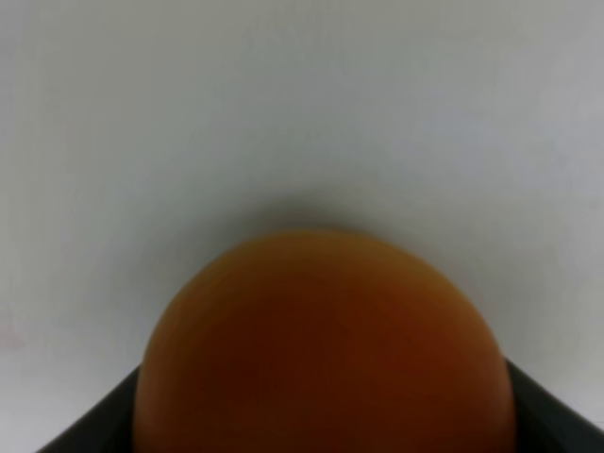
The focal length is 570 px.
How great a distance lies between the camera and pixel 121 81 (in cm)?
10.1

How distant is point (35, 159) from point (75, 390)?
46 mm

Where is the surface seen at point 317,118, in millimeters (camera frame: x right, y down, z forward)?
(3, -18, 102)

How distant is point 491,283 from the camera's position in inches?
4.34

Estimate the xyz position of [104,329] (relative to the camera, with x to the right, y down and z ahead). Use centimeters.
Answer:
(-3.8, 2.1, 11.2)

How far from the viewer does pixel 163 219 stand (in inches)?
4.19

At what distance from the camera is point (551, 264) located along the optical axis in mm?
109

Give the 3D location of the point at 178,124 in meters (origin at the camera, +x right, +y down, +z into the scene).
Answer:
(-0.022, -0.017, 0.102)

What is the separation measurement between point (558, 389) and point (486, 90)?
6.1 cm

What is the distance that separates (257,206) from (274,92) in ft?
0.069

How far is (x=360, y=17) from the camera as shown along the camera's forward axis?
0.098m

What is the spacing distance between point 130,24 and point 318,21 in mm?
32

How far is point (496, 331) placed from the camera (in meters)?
0.112

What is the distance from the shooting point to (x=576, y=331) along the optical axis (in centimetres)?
11.2

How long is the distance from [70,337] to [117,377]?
1.2cm

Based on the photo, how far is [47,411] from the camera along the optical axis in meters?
0.115

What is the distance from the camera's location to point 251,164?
4.10 inches

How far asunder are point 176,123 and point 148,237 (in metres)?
0.022
